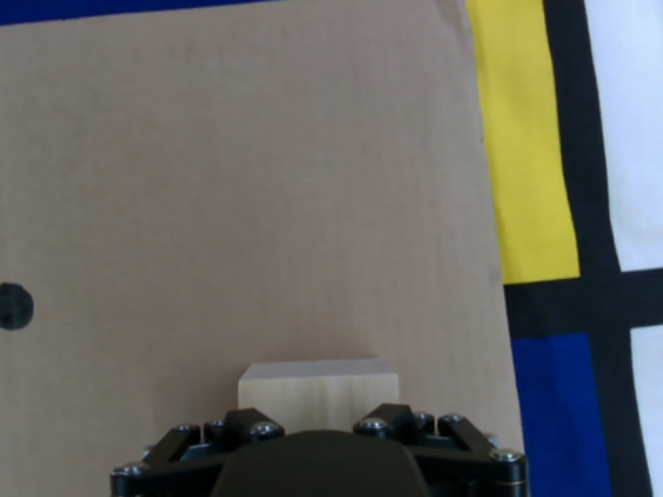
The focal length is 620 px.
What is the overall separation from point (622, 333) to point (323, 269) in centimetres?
14.6

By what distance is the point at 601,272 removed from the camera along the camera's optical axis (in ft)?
0.995

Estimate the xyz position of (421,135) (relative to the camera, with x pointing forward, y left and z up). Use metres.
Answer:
(0.300, -0.043, 0.054)

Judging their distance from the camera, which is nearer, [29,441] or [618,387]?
[29,441]

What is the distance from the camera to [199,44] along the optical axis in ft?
0.980

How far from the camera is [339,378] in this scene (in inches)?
8.06

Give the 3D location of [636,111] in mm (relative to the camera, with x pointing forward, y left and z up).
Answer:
(311, -150, 67)

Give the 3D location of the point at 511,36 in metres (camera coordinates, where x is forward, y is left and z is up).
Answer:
(0.310, -0.088, 0.104)

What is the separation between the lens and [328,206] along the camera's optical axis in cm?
29.5

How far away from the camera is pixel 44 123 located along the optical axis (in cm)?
29.1

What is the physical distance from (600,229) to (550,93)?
0.233 feet

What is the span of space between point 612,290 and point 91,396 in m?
0.249

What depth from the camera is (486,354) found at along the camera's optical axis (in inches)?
11.51

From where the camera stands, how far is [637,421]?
29.8 cm

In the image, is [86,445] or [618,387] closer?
[86,445]

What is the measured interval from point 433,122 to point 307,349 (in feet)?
0.407

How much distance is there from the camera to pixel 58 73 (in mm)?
294

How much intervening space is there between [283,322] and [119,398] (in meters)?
0.082

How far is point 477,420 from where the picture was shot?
29.0 centimetres

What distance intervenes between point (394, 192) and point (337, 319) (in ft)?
0.216
